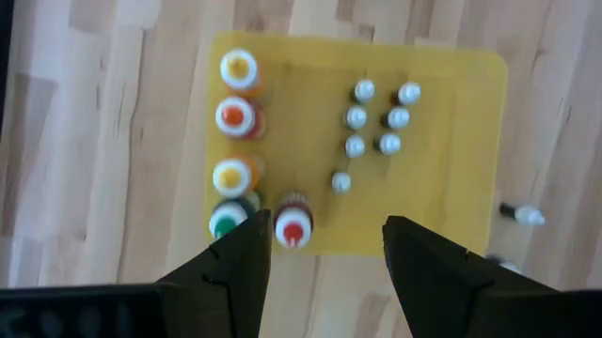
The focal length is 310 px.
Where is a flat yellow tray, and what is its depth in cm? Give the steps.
Pixel: (451, 216)
Endpoints: (206, 137), (496, 160)
Apparent size = sqrt((496 - 206)^2 + (160 - 137)^2) = 291 px
Actual size ≈ 31.6 cm
Depth = focal length * actual size / apparent size = 310 * 31.6 / 291 = 33.7 cm
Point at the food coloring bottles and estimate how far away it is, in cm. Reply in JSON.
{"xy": [235, 116], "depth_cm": 22.0}
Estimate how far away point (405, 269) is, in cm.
8.8
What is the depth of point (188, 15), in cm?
30.8
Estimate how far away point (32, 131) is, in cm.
31.4
